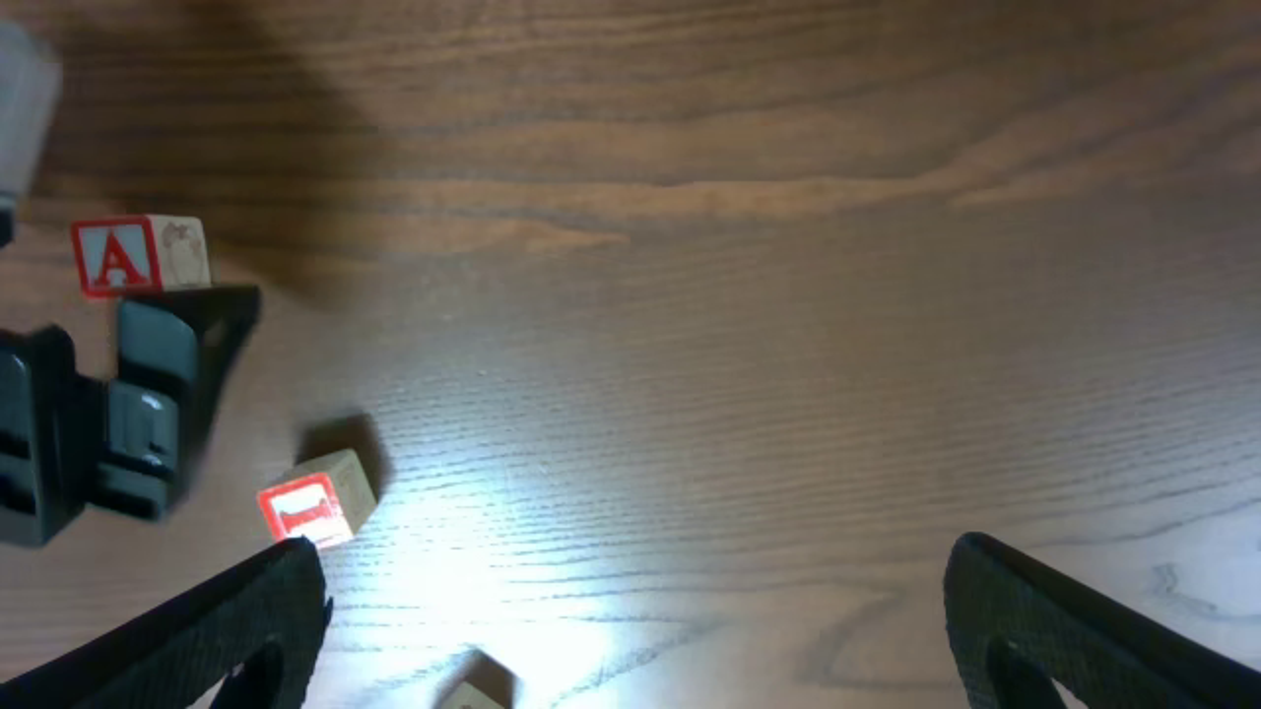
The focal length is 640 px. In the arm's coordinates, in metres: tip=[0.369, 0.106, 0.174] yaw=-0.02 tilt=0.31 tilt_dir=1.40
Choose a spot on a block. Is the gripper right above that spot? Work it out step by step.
Block: pixel (138, 253)
Where the gripper would land: (606, 380)
Error right in the image ≈ -0.169 m
Error up in the image ≈ 0.053 m
Image right, in the arm's axes = (cos(yaw), sin(yaw)) = (cos(-0.02), sin(-0.02)) = (1.000, -0.020)
Image up, in the arm's axes = (-sin(yaw), cos(yaw)) = (0.020, 1.000)
Move = error right × image right + error up × image up = -0.169 × (1.000, -0.020) + 0.053 × (0.020, 1.000) = (-0.168, 0.056) m
Target = tip + move = (0.369, 0.106) + (-0.168, 0.056) = (0.201, 0.162) m
Length of the move = √((-0.168)² + 0.056²) = 0.177 m
Lined up (within 0.02 m)? 0.177 ≥ 0.02, so no
